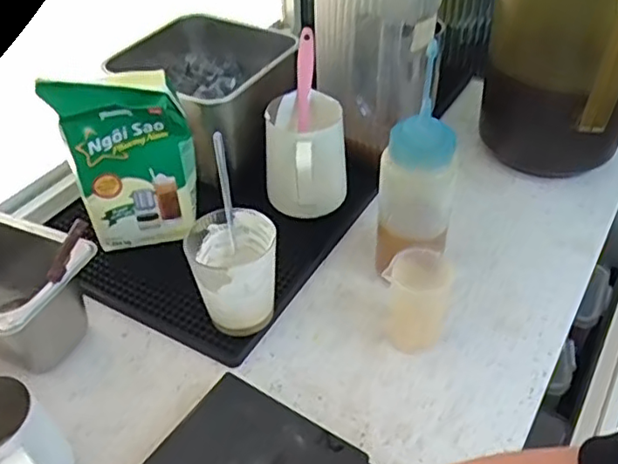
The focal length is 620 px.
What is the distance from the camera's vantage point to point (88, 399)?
0.526 meters

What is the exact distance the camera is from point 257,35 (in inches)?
29.82

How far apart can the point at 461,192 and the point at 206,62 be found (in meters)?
0.353

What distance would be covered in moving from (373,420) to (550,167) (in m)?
0.449

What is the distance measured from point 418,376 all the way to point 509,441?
86 mm

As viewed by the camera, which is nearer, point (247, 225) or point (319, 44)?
point (247, 225)

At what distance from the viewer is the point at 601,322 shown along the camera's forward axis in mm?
722

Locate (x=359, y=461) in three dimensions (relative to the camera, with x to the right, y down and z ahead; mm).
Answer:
(36, 167, 451)

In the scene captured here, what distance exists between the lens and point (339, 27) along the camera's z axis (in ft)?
2.072

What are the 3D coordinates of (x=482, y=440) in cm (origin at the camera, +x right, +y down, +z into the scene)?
(13.7, 16.5, 49.1)

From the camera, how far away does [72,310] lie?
0.548 m

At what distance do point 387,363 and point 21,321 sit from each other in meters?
0.297

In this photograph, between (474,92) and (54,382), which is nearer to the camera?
(54,382)

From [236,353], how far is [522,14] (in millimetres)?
416

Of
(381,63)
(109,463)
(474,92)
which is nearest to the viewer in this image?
(109,463)

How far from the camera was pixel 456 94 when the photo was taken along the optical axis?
33.10 inches

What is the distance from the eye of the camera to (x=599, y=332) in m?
0.728

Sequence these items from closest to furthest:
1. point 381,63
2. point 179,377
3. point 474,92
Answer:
point 179,377, point 381,63, point 474,92

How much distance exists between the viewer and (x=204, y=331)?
570mm

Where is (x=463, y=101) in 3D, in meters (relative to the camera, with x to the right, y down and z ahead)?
(0.207, -0.175, 0.835)

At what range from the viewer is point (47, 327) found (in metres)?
0.539

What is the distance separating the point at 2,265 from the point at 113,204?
0.383 feet
